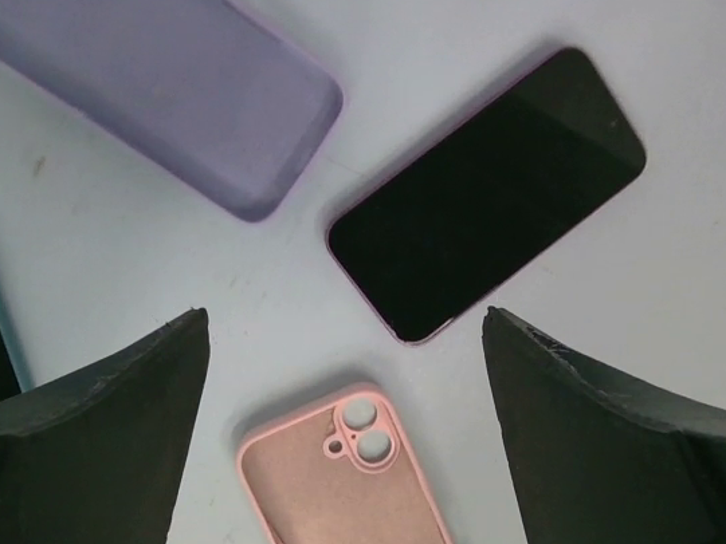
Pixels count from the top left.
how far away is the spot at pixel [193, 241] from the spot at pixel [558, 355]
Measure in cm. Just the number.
16.5
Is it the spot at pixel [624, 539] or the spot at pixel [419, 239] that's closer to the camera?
spot at pixel [624, 539]
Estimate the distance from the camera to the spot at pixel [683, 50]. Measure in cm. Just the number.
25.1
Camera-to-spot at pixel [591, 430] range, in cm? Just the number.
8.7
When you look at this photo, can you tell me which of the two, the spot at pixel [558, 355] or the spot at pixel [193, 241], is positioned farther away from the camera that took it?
spot at pixel [193, 241]
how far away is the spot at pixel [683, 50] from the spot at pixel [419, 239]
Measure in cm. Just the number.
16.0
